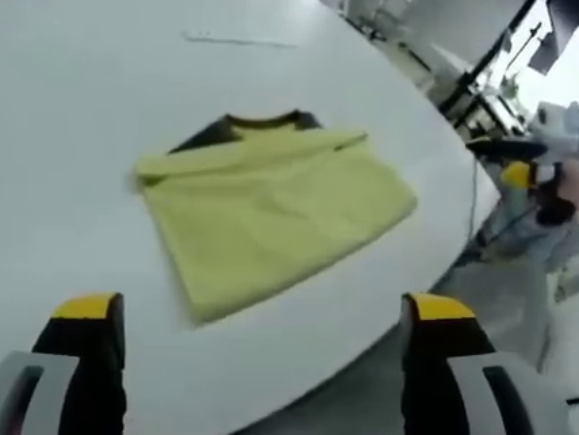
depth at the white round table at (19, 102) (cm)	22.8
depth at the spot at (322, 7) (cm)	95.6
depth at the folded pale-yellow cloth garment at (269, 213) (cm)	32.1
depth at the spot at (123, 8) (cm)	42.2
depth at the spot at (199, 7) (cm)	53.8
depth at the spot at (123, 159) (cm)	27.4
